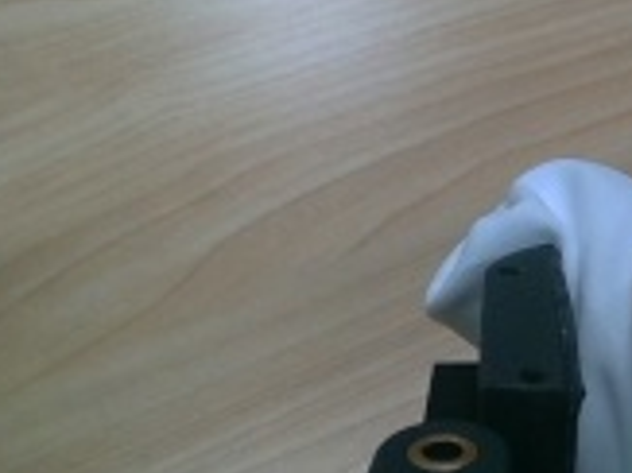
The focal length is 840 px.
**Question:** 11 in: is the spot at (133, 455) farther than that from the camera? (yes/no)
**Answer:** No.

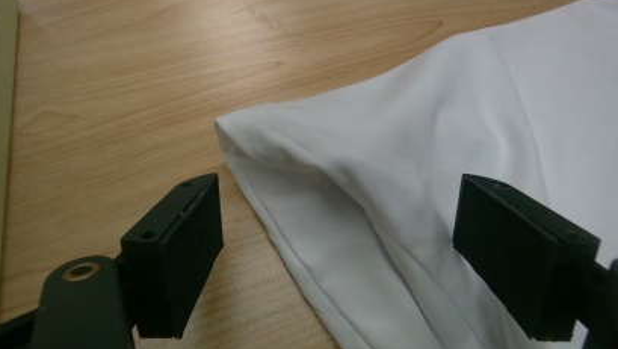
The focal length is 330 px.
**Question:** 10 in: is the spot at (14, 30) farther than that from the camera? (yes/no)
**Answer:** No.

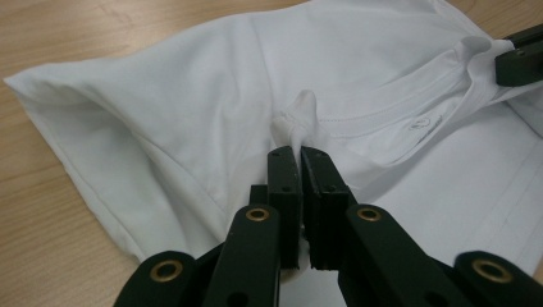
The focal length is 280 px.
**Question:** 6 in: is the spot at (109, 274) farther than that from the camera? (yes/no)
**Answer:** No.

